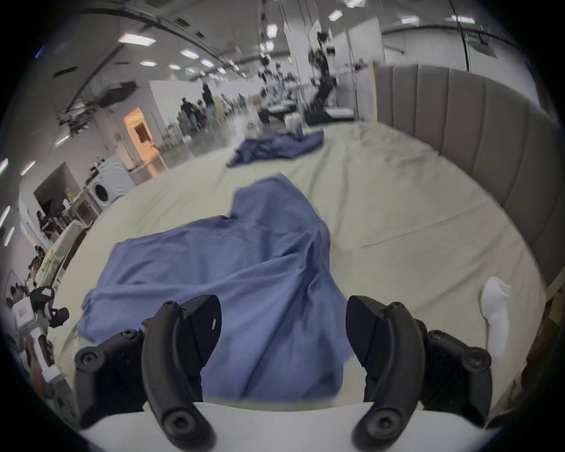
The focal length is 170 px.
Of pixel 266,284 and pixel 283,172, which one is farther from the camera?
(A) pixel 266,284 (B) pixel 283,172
(B) pixel 283,172
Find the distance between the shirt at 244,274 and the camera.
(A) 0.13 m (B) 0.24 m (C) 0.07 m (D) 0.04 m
(B) 0.24 m
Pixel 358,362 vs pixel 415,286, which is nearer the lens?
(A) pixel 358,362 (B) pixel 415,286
(A) pixel 358,362
